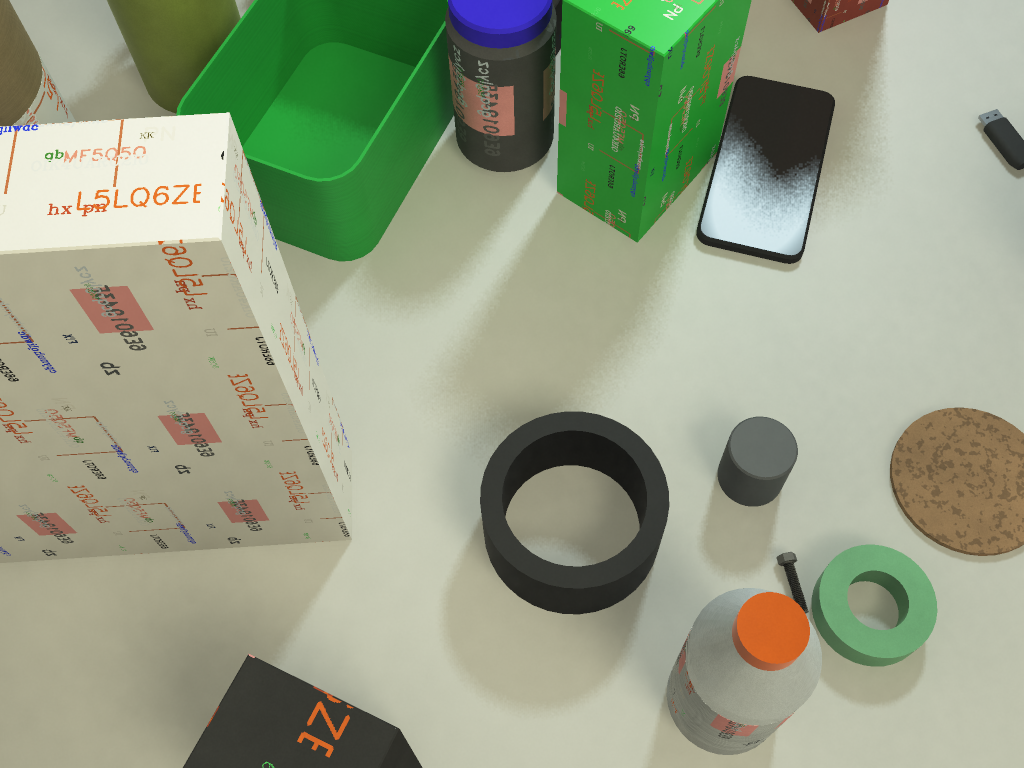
Which is more close to camera, the bottle at pixel x=743, y=670 or the bolt at pixel x=792, y=578? Answer: The bottle.
Has the spot at x=307, y=65 got more than 30 centimetres of space between it and the camera? Answer: Yes.
What's the z-distance of the cylinder at pixel x=757, y=461 from the camera? Roughly is fine. Write numbers in words. Answer: Sixty centimetres.
I'd like the distance from the camera to the spot at x=221, y=347. Roughly is fine. Write numbers in words. Answer: Forty-three centimetres.
Range to the spot at x=945, y=583? Roughly is fine. Write numbers in words. Answer: Sixty-one centimetres.
Along the camera's optical axis, how much farther is the spot at x=383, y=161 than the spot at x=245, y=488? Roughly is fine. Write numbers in words. Answer: Thirteen centimetres.
Along the viewing direction, how far away is the spot at x=59, y=726? Roughly is fine. Write numbers in words. Answer: Fifty-nine centimetres.
